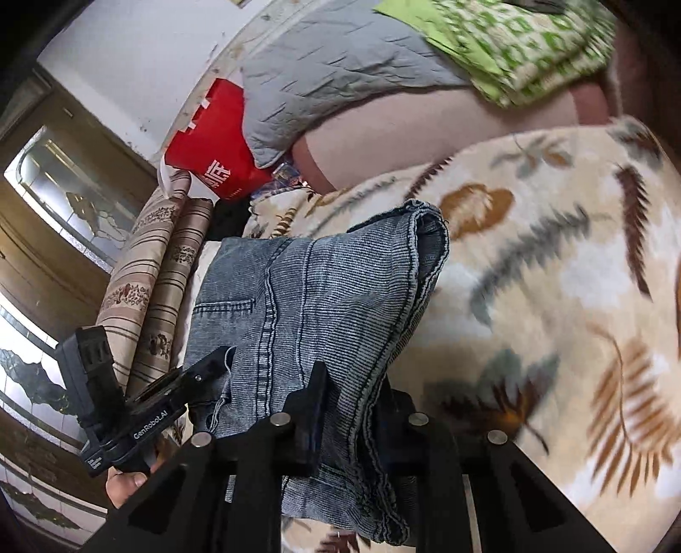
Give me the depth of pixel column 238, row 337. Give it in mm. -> That's 198 mm.
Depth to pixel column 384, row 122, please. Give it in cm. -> The depth is 46.3 cm.
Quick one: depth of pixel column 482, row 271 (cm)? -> Looks like 27.8 cm.
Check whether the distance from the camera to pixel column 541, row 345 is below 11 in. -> yes
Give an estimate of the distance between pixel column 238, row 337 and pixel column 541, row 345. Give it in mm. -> Just about 272 mm.
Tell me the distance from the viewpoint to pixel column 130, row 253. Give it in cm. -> The camera is 54.0 cm from pixel column 130, row 253.
